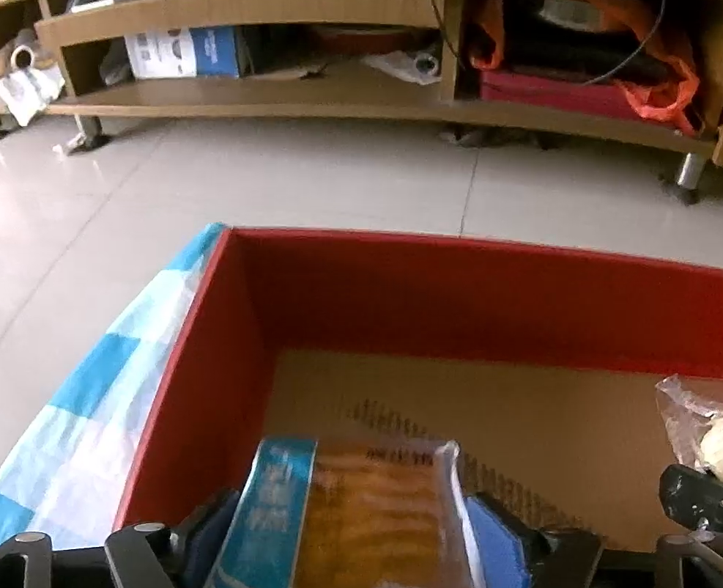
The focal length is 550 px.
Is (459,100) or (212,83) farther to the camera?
(212,83)

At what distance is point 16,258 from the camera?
77.8 cm

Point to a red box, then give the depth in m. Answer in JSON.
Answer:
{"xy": [503, 300], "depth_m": 0.246}

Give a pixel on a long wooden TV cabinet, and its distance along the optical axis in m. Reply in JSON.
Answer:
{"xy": [357, 95], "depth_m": 0.800}

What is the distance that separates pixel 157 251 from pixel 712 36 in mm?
890

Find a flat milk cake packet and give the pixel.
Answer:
(357, 542)

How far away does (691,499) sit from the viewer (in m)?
0.130

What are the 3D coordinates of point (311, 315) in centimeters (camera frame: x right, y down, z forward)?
(-2.4, 1.0, 26.5)

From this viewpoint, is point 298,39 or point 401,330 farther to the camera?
point 298,39

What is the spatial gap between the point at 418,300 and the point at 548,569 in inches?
6.99

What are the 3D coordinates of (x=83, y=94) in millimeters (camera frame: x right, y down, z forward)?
(-522, -400, 907)

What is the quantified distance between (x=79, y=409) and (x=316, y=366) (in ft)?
0.406

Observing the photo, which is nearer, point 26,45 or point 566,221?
point 566,221

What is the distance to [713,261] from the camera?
2.300ft

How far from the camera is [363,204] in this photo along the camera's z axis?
79.1cm

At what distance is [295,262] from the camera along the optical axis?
0.808 feet

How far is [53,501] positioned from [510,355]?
23.0 centimetres

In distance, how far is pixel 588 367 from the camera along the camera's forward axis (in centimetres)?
26.1

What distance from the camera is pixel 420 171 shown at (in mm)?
839

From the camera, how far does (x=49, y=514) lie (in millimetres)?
204
